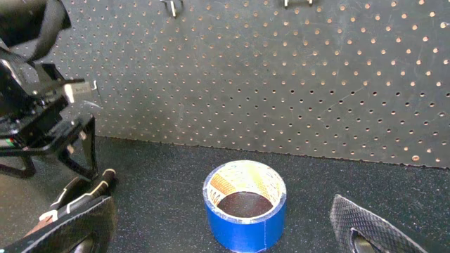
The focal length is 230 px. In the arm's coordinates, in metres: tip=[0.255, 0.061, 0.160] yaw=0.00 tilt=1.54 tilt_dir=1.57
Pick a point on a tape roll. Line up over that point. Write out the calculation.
Tape roll: at (247, 235)
Where the gripper would land: below the image
Offset right in the image ≈ 0.011 m
Offset up in the image ≈ 0.070 m
Image right, in the arm's axes = (cos(yaw), sin(yaw)) = (cos(0.00), sin(0.00)) = (1.000, 0.000)
Image up, in the arm's axes = (-sin(yaw), cos(yaw)) = (0.000, 1.000)
Move = offset right · image right + offset up · image up = 0.011 · (1.000, 0.000) + 0.070 · (0.000, 1.000) = (0.011, 0.070) m
Target = tip + move = (0.255, 0.061) + (0.011, 0.070) = (0.266, 0.131) m
Distance to move = √(0.011² + 0.070²) = 0.071 m
Lined up to begin with (within 0.02 m)? 0.071 ≥ 0.02, so no
